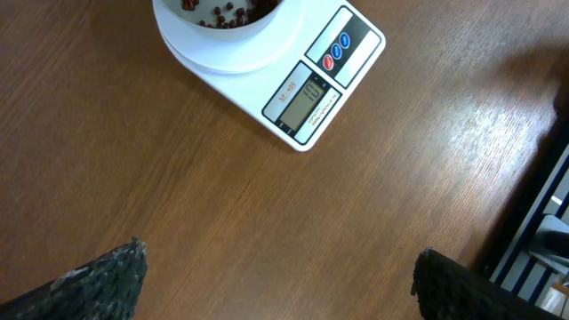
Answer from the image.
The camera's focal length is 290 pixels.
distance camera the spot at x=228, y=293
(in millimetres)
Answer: Roughly 296 mm from the viewpoint.
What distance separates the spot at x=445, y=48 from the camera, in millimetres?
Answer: That's 320 mm.
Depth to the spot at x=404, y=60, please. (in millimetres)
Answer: I'd estimate 317 mm.
